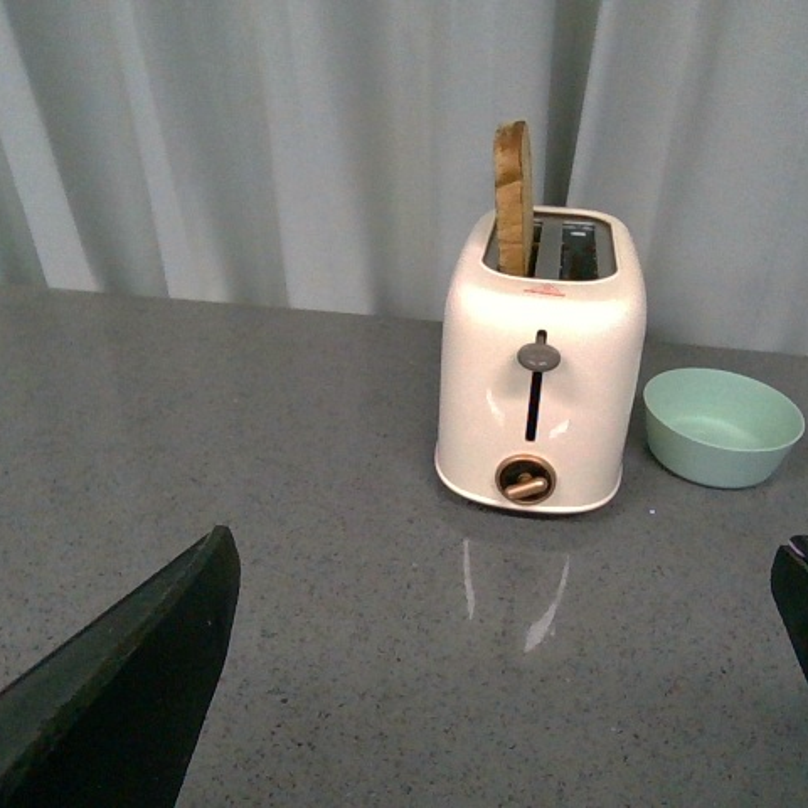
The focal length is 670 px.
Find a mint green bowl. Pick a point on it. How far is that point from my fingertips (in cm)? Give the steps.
Where the fingertips would meet: pixel (499, 555), depth ≈ 10.2 cm
Mint green bowl: pixel (722, 428), depth ≈ 57.1 cm
Forward = object depth − fingertip depth = 57.1 − 10.2 = 46.9 cm
Right of the fingertips ≈ 23.2 cm
Down from the fingertips ≈ -0.9 cm
Distance = √(forward² + right² + down²) = √(46.9² + 23.2² + (-0.9)²) = 52.3 cm
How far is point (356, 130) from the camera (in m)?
0.653
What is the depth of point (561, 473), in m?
0.429
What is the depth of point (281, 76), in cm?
63.1
